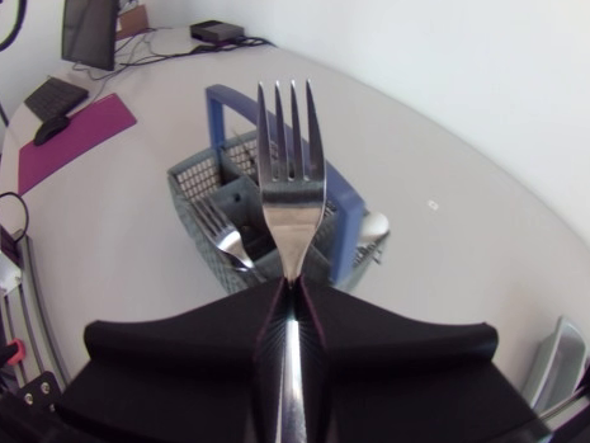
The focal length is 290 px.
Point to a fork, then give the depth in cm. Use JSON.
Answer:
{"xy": [288, 183], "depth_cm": 11.0}

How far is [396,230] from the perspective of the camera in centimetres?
43.0

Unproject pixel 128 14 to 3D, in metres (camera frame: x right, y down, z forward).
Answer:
(-1.184, -1.441, 1.388)

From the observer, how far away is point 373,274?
382 millimetres

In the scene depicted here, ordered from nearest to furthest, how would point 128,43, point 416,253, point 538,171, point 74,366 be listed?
point 74,366 → point 416,253 → point 538,171 → point 128,43

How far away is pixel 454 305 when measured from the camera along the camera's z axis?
1.164ft

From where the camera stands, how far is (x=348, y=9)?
614 mm

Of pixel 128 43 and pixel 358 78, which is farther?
pixel 128 43

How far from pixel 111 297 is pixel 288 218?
355mm

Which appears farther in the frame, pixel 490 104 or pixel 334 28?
pixel 334 28

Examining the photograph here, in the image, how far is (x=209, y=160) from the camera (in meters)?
0.35

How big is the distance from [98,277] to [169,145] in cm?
29.8

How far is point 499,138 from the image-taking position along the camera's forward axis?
53.0cm

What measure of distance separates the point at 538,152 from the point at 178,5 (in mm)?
1740

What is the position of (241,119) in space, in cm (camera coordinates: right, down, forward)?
(-11.4, -21.6, 58.3)

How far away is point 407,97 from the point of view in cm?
66.0

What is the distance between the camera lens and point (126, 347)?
1.58 inches

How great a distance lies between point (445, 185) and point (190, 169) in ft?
1.48
